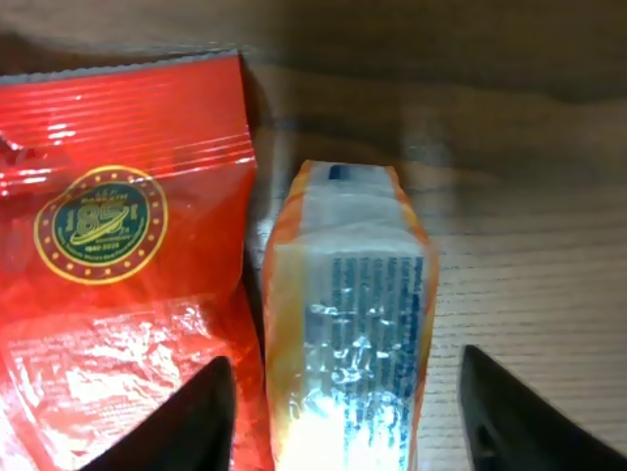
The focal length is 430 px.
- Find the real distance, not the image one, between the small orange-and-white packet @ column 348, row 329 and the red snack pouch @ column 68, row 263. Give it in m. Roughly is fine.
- 0.07 m
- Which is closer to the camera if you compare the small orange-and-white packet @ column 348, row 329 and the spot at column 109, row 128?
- the small orange-and-white packet @ column 348, row 329
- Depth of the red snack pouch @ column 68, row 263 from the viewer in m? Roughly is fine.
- 0.10 m
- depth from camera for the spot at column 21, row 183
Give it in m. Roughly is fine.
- 0.10 m
